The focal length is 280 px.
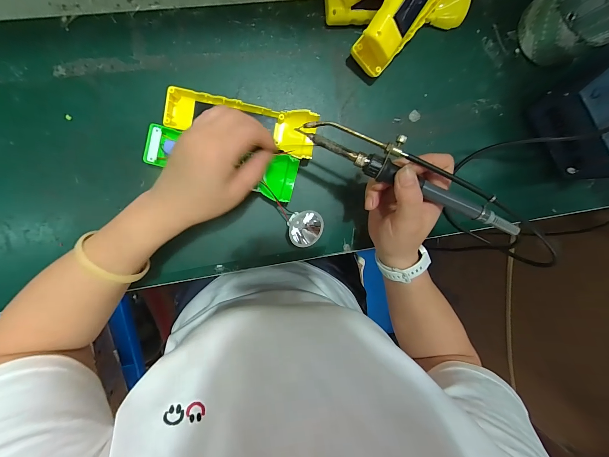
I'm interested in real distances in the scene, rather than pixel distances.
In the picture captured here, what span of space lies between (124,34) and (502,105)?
0.454 meters

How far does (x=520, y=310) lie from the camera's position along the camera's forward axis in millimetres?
697

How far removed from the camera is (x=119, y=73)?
0.985 ft

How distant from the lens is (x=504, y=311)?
65.2 centimetres

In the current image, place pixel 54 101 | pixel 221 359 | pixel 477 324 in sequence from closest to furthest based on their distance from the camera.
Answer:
1. pixel 221 359
2. pixel 54 101
3. pixel 477 324

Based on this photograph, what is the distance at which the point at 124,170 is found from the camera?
310 mm

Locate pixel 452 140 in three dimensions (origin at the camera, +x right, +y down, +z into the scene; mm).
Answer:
(194, -115, 363)

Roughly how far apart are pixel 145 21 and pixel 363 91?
0.826 feet

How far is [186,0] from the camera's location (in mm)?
302

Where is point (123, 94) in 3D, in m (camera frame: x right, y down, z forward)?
(-0.198, -0.146, 0.303)

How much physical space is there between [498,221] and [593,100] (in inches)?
7.90

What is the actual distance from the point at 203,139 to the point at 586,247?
640 millimetres

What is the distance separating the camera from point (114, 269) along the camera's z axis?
0.237 m

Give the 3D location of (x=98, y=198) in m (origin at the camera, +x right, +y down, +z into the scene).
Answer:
(-0.231, -0.033, 0.311)

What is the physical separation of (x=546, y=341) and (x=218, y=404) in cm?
78.1

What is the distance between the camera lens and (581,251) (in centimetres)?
49.6

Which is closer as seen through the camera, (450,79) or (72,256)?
(72,256)

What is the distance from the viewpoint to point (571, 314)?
55.5 centimetres

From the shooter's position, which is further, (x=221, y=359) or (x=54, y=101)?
(x=54, y=101)

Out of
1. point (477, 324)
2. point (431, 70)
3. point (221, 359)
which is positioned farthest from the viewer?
point (477, 324)

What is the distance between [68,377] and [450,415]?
306 millimetres

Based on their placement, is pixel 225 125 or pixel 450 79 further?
pixel 450 79

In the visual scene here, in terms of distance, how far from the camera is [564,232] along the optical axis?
20.20 inches
